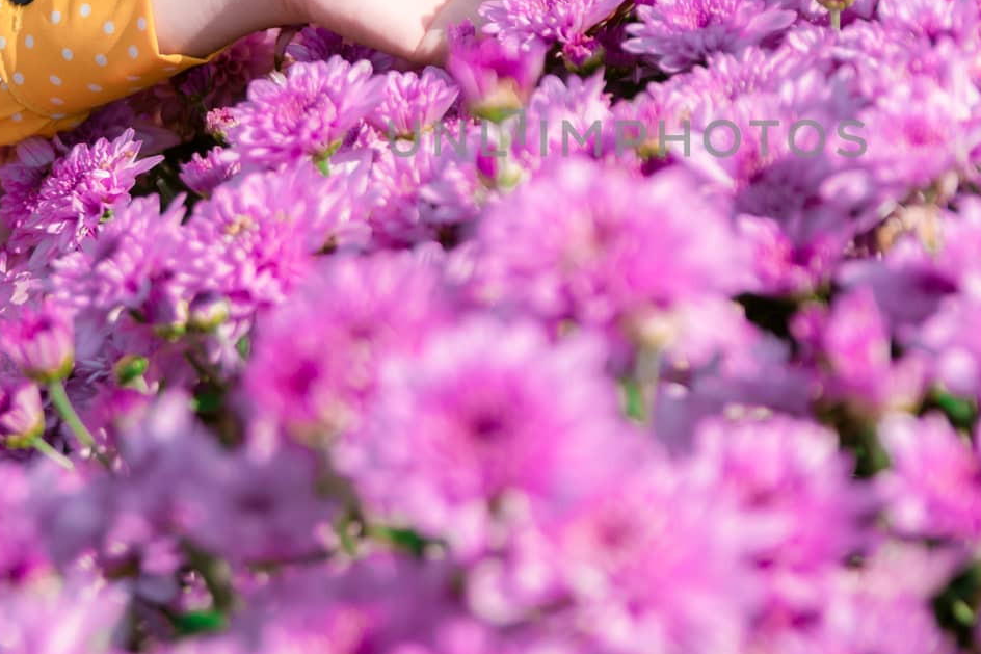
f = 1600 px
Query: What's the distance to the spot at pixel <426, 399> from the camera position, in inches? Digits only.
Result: 13.3
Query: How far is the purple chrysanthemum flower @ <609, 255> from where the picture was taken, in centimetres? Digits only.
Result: 36.0
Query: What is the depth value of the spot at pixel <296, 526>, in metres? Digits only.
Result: 0.356
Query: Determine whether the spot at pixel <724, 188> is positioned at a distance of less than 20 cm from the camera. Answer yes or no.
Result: No.
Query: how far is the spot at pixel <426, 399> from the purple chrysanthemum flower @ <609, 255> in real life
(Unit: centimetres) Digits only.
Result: 5.3
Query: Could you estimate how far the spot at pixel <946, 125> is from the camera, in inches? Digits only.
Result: 16.2
